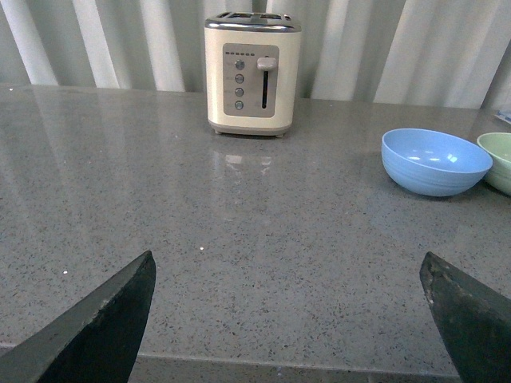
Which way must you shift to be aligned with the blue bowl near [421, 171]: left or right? right
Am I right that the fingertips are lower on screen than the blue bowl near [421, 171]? yes
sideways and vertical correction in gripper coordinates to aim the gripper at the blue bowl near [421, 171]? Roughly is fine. 7 inches to the right, then 4 inches down
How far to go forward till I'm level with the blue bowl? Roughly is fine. about 10 inches
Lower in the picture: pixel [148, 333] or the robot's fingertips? pixel [148, 333]
